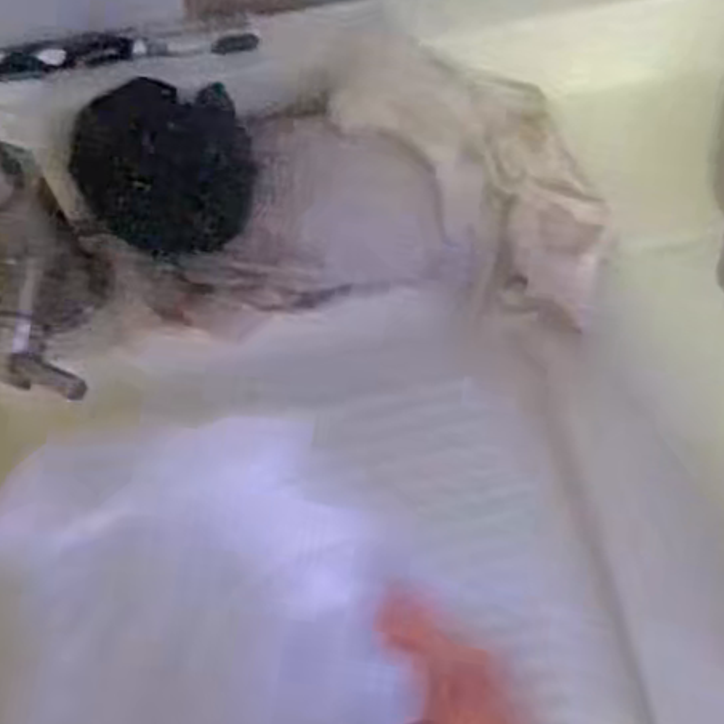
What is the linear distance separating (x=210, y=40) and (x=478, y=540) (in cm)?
31.2

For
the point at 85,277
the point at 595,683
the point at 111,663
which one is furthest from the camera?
the point at 85,277

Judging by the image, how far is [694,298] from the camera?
60.9 cm

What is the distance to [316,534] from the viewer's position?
364 mm

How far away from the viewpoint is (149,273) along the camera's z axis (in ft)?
1.982

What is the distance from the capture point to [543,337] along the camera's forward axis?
59.7 centimetres

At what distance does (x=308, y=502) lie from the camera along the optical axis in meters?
0.366

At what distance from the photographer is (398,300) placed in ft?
1.954

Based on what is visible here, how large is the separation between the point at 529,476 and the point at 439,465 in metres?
0.048

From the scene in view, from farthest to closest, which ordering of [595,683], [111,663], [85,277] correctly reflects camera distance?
[85,277], [595,683], [111,663]

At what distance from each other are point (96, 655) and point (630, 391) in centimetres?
33.9

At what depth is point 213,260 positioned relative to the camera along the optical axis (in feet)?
1.980

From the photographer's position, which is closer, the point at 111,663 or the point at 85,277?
the point at 111,663

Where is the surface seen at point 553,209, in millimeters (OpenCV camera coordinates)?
(104, -83, 603)

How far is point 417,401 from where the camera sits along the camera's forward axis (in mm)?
591

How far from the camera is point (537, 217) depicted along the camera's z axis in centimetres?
60.1

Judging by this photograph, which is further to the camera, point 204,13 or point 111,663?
point 204,13

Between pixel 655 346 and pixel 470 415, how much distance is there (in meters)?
0.108

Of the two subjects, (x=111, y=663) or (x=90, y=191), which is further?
(x=90, y=191)

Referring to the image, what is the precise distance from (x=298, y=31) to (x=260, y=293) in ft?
0.489

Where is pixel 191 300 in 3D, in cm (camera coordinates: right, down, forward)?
(-9.3, -3.4, 60.2)

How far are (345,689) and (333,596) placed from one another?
0.099 ft

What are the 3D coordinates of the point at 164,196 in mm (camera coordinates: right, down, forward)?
(-109, -91, 603)
